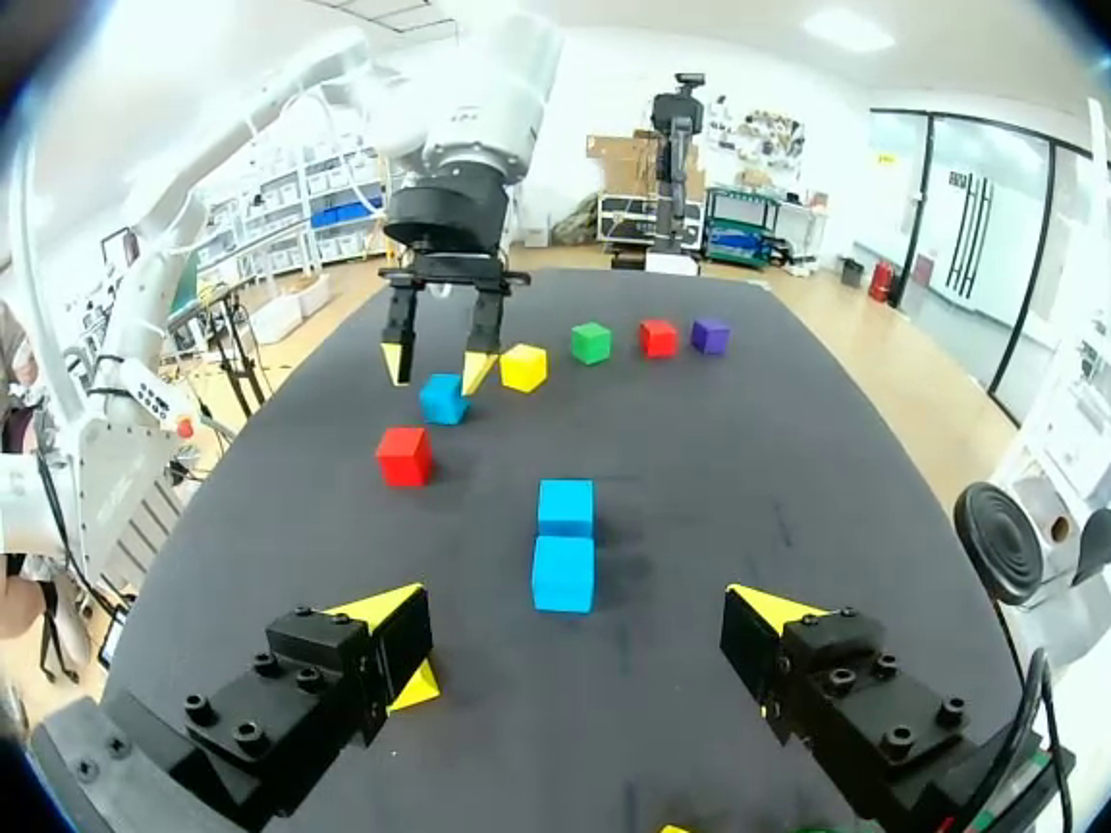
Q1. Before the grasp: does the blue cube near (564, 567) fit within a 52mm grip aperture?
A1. Yes

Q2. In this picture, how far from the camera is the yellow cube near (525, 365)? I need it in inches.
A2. That's 13.7in.

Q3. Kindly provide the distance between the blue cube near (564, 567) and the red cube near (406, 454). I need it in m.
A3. roughly 0.136m

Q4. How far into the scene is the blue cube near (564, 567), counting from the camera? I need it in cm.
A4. Estimated at 19.5cm.

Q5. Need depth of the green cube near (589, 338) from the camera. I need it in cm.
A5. Close to 38.8cm.

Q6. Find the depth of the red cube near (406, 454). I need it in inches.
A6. About 10.0in.

